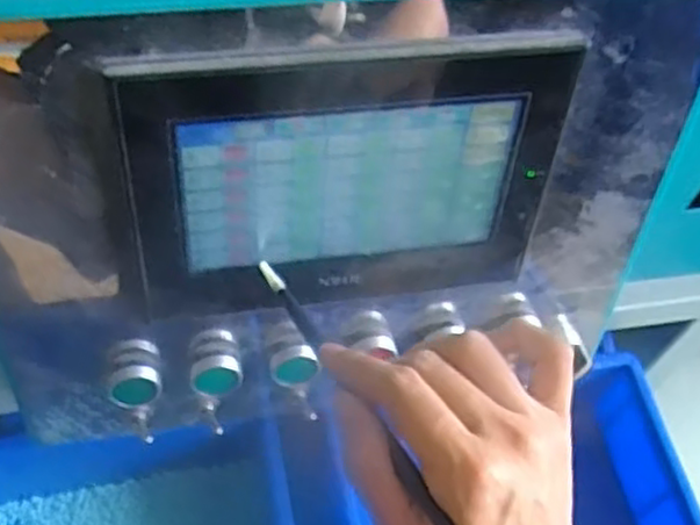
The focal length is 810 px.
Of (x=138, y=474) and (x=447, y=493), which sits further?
(x=138, y=474)

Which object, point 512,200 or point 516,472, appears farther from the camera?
point 512,200

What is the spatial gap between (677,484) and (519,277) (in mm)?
297

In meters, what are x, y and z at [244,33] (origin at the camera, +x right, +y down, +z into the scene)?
(-0.043, -0.092, 0.324)

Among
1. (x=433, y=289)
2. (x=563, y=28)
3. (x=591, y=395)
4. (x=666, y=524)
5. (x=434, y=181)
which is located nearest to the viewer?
(x=563, y=28)

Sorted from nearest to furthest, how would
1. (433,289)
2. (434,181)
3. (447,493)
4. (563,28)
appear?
(447,493) → (563,28) → (434,181) → (433,289)

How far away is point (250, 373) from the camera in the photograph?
1.553 ft

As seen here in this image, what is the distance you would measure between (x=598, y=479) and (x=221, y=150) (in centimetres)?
52.0

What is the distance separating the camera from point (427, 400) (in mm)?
301

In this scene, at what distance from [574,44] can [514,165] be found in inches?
2.48

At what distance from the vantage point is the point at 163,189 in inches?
14.08

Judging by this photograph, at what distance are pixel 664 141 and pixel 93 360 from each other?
12.63 inches

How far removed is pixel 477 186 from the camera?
0.398 m

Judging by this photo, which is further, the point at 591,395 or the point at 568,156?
the point at 591,395

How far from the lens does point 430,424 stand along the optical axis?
296 mm

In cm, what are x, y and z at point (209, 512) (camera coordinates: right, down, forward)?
(-11.7, 20.8, 66.6)

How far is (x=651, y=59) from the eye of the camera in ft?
1.245

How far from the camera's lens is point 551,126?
1.253 feet

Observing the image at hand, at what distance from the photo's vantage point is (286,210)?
388mm

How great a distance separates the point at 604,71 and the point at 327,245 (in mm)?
153

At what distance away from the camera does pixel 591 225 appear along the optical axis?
0.443 m

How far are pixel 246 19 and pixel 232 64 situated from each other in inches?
0.74

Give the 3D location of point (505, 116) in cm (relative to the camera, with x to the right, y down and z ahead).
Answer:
(7.1, -6.7, 37.2)
